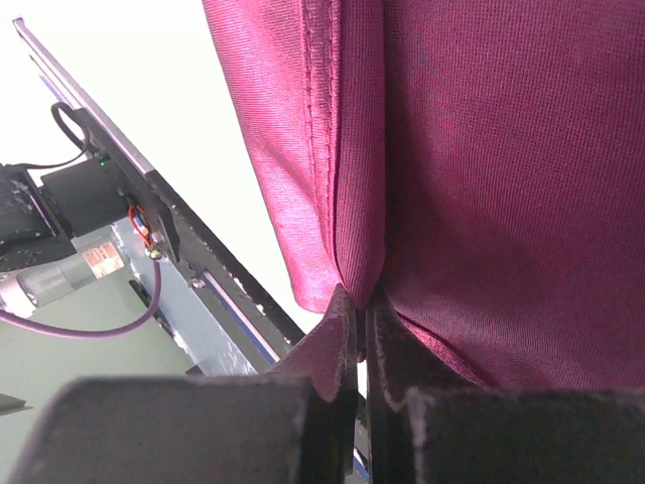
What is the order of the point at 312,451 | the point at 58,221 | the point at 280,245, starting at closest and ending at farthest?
the point at 312,451 → the point at 280,245 → the point at 58,221

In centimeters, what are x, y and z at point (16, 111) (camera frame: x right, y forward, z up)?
(-41.8, 63.9, 18.0)

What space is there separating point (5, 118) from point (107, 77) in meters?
0.40

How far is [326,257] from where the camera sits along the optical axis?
0.514ft

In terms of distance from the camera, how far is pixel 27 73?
62.0 cm

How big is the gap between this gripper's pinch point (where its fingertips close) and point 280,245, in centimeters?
3.9

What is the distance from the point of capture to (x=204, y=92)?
0.21m

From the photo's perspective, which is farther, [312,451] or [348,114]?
[348,114]

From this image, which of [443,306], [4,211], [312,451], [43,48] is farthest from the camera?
[43,48]

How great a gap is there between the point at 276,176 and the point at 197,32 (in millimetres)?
82

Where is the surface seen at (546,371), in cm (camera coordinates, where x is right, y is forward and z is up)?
(6.0, 11.1, -3.5)

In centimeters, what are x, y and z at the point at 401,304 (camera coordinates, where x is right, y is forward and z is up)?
(2.8, 15.2, -2.2)

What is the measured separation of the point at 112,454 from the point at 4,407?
107.8cm

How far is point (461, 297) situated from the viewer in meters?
0.13

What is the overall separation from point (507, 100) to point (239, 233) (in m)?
0.20

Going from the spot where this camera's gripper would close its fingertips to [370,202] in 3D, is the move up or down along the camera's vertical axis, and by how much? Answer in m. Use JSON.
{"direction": "up", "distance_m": 0.028}

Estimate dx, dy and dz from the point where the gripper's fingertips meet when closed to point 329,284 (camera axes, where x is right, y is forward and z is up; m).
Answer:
(-0.011, 0.013, 0.001)

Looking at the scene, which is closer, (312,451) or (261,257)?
(312,451)

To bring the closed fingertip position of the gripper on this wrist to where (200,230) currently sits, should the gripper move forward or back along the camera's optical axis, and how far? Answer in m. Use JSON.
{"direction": "forward", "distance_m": 0.194}

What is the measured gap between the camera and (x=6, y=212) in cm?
37.4

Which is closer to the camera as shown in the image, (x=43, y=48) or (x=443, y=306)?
(x=443, y=306)

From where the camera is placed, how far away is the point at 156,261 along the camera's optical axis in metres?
0.51

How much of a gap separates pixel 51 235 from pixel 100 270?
17.96 inches

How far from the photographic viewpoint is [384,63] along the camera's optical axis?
10.2 centimetres

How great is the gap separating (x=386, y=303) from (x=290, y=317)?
0.16 meters

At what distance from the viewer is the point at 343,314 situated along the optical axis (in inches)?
4.47

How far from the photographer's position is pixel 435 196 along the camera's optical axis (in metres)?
0.11
